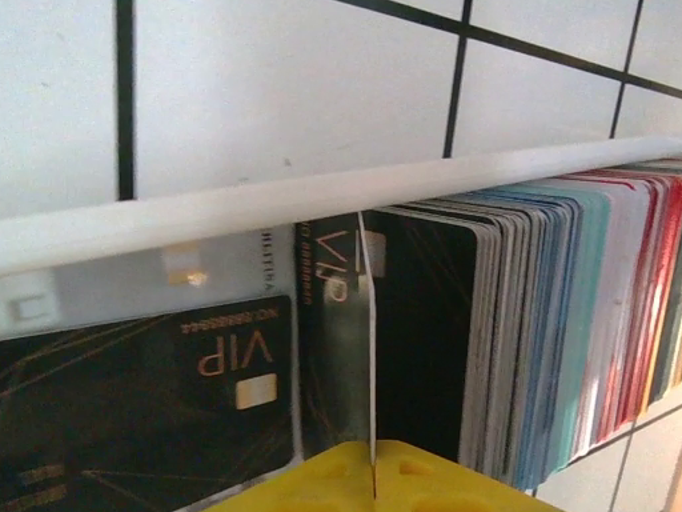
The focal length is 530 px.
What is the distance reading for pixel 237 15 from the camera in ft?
0.413

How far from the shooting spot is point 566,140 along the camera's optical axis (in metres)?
0.209

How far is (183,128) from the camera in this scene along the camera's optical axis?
0.125m

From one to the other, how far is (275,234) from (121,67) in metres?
0.051

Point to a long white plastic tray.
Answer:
(335,198)

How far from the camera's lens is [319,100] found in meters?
0.143

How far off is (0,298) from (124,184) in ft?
0.113

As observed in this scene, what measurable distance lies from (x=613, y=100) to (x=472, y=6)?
94 mm

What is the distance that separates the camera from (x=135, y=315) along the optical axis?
11.9 cm

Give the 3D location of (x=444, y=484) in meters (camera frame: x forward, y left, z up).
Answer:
(0.072, -0.014, -0.032)

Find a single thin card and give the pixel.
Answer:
(369,338)

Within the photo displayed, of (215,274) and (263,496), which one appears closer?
(263,496)

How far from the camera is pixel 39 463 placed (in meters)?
0.106

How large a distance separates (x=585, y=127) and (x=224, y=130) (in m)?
0.155

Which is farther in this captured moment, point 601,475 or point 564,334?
point 601,475

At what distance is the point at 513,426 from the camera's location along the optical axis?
0.367ft

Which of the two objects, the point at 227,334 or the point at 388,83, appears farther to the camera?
the point at 388,83

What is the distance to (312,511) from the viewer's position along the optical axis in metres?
0.070

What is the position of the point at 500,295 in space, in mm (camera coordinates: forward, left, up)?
(100, -31, -8)
